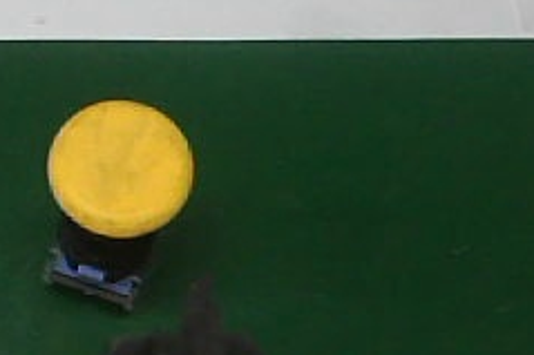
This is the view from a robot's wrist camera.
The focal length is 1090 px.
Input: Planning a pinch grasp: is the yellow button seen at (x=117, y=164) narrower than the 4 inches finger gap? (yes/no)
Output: yes
